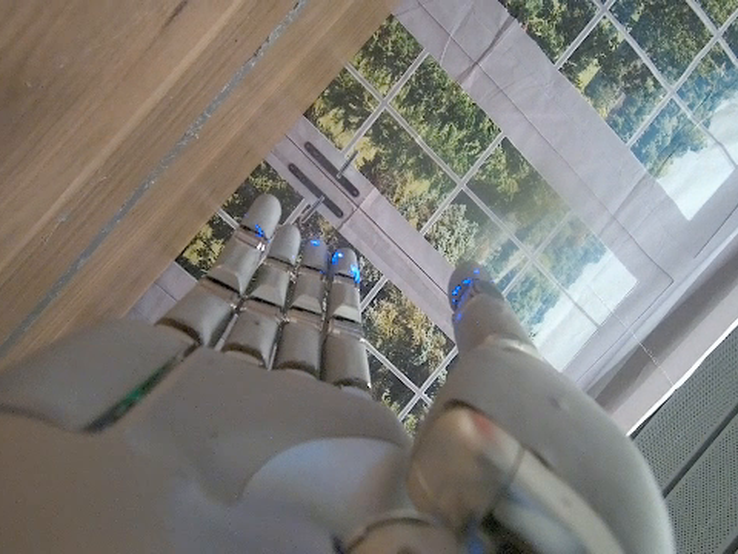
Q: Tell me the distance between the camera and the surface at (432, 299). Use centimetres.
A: 68.7
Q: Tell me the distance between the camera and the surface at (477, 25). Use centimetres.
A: 64.2
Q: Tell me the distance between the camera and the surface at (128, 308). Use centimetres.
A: 57.9
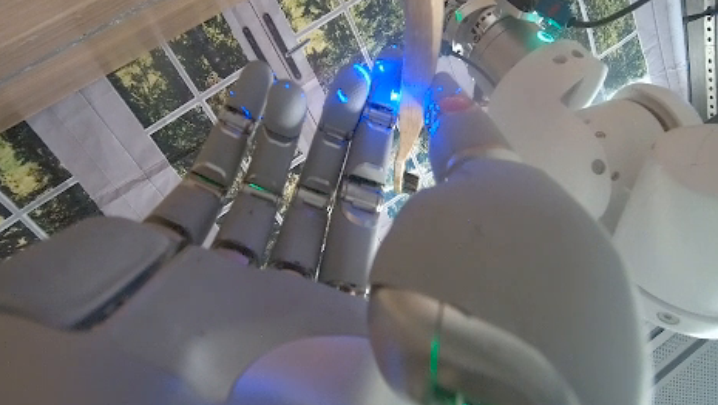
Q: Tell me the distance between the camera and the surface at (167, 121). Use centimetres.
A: 63.8
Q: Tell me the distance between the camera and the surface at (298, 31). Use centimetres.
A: 66.1
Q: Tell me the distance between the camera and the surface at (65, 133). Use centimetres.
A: 59.5
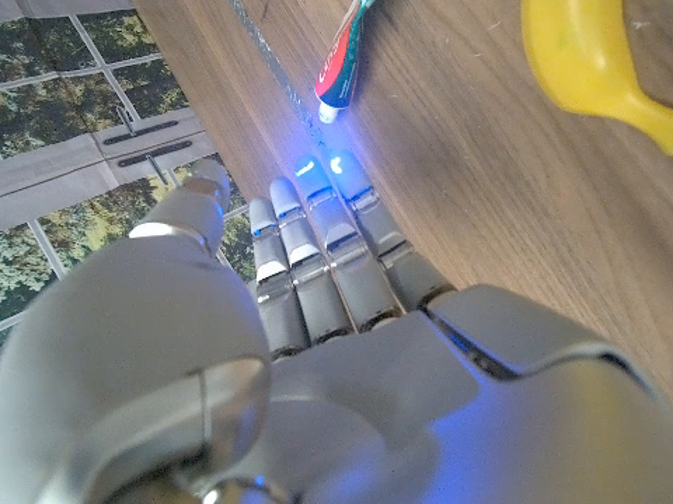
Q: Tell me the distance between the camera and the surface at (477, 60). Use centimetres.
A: 20.4
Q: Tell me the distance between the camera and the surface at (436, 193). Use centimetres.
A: 26.5
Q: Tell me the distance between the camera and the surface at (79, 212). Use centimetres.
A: 45.8
